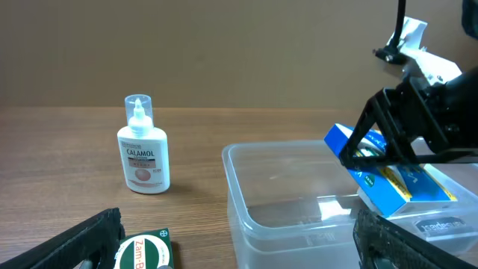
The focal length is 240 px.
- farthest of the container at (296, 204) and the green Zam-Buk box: The container.
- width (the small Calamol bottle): 2.4 in.
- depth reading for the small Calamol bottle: 11.6 in.
